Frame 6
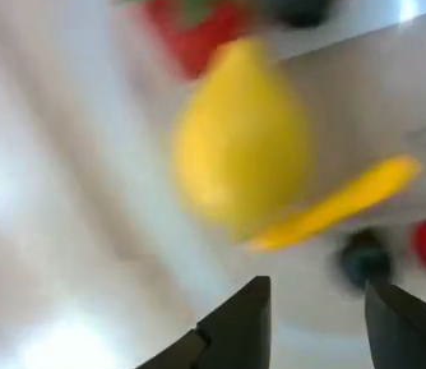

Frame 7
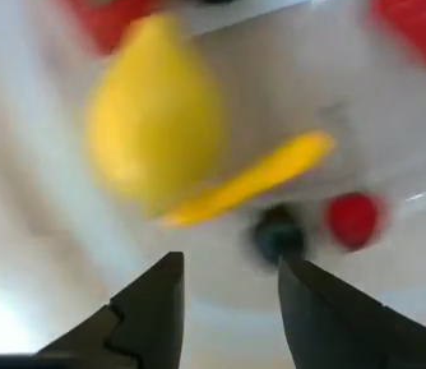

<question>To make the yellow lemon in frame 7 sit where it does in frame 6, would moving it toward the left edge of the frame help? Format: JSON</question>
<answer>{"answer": "no"}</answer>
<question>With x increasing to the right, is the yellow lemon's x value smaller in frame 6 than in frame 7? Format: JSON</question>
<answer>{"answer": "no"}</answer>
